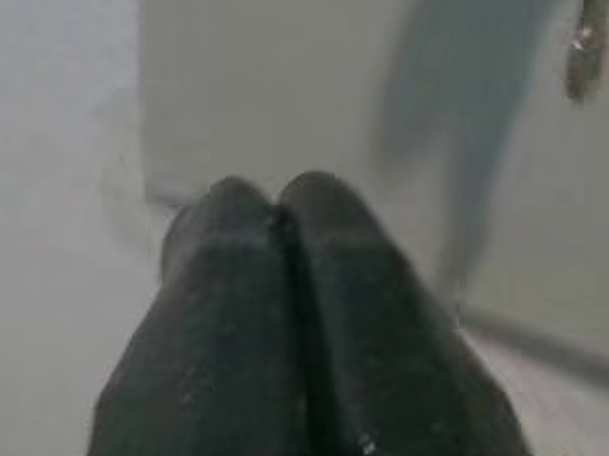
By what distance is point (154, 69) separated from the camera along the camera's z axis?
0.733 feet

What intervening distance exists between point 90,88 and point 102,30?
0.022 m

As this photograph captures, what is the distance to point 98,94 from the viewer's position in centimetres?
24.3

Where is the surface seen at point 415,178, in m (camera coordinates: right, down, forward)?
(0.025, -0.012, 0.189)

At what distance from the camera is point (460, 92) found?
0.568ft

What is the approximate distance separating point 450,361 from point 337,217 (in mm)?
21

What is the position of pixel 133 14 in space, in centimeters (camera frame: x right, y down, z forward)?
(-4.9, -6.1, 21.9)

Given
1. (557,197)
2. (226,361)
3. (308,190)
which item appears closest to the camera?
(226,361)

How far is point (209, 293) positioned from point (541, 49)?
11.2 centimetres

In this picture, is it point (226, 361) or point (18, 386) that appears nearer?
point (226, 361)

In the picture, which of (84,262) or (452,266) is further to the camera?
(84,262)

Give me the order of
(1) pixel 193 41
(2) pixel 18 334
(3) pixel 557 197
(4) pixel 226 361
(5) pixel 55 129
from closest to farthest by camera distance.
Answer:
(4) pixel 226 361
(3) pixel 557 197
(1) pixel 193 41
(5) pixel 55 129
(2) pixel 18 334

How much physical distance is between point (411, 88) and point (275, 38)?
0.038 metres

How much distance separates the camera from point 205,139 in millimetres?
222

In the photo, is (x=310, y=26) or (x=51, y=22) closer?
(x=310, y=26)

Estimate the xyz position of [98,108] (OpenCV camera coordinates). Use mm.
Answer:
(-66, -38, 245)

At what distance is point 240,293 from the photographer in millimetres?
71

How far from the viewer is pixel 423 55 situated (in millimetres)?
174

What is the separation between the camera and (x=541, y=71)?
0.161 meters

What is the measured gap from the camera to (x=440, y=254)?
0.194 metres

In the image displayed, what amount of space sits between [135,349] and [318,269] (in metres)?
0.018

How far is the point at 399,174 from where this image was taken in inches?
7.50
